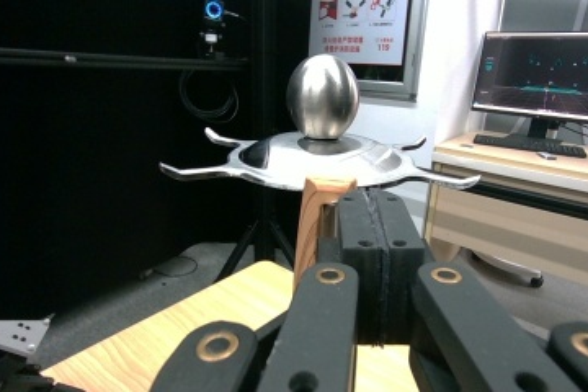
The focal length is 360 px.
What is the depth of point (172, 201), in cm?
157.4
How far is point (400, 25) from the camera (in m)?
1.41
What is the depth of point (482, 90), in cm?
166.0
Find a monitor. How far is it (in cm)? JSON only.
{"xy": [557, 77], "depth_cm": 146.3}
